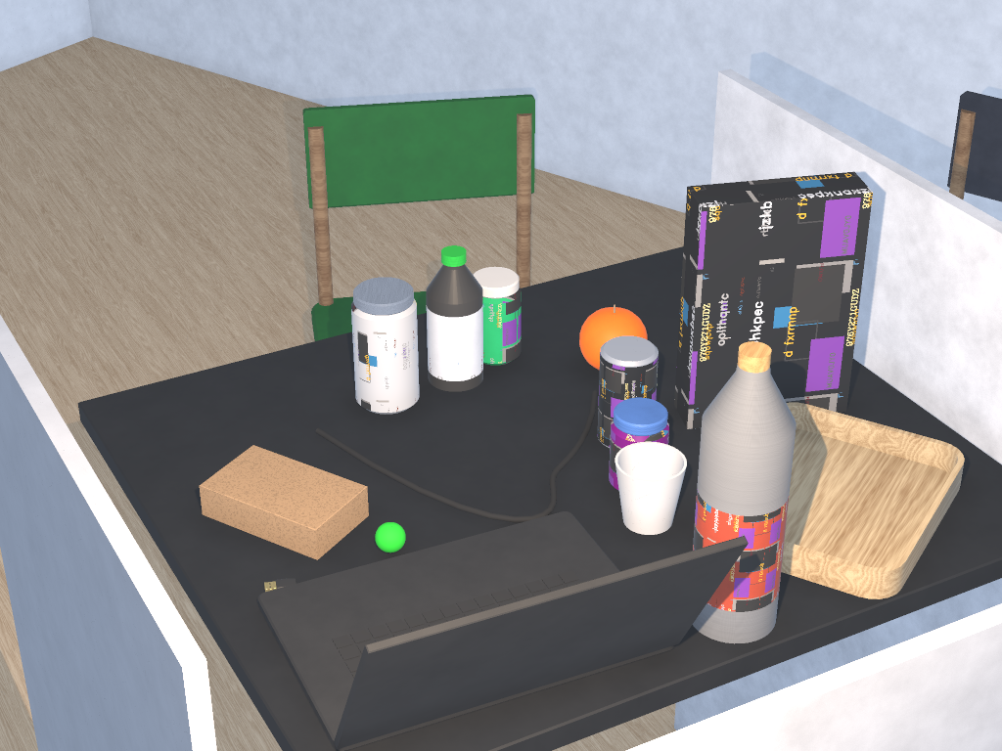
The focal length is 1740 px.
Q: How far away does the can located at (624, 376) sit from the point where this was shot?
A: It's about 195 cm away.
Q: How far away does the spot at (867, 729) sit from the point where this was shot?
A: It's about 146 cm away.
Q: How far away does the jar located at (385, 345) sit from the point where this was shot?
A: It's about 202 cm away.
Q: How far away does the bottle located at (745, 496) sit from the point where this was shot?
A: It's about 163 cm away.
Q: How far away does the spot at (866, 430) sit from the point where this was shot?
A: It's about 200 cm away.
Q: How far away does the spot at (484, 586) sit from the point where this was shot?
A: It's about 178 cm away.
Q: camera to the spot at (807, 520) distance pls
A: It's about 189 cm away.
